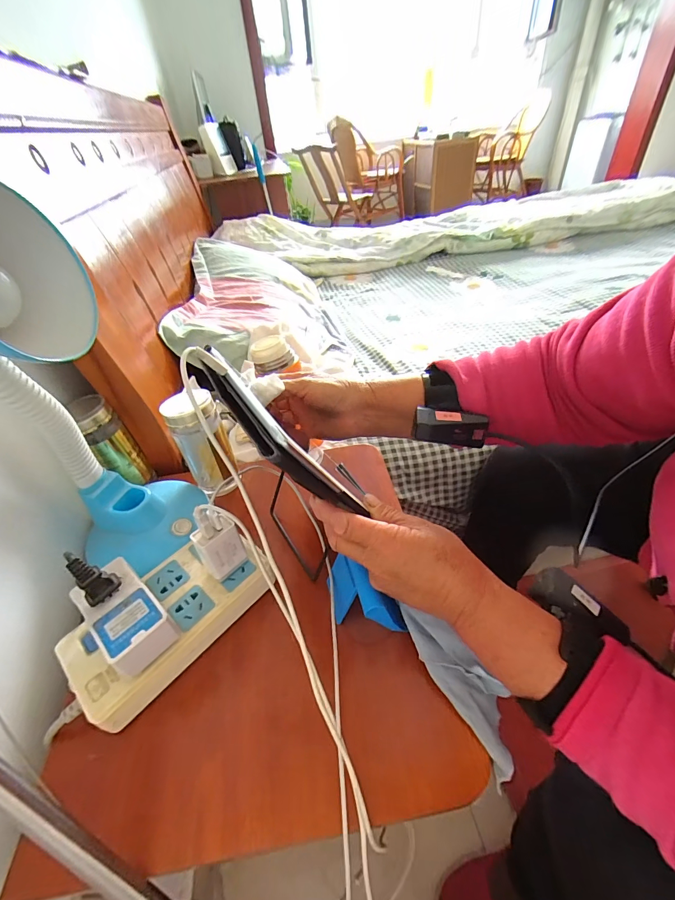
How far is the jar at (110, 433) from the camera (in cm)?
47.8
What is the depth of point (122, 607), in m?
0.30
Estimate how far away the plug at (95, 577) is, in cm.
30.1
